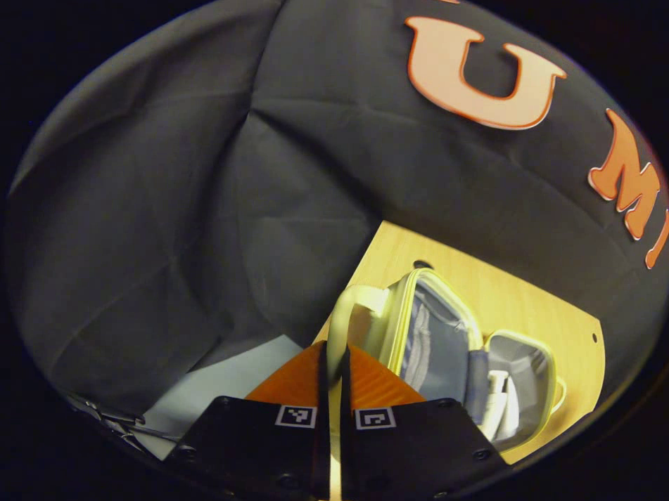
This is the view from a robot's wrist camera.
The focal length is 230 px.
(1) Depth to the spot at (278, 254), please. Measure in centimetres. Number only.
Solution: 67.6
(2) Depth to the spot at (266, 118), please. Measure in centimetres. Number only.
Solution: 44.9
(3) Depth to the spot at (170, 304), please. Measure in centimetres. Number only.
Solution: 50.0
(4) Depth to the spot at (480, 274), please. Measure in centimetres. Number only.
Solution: 55.5
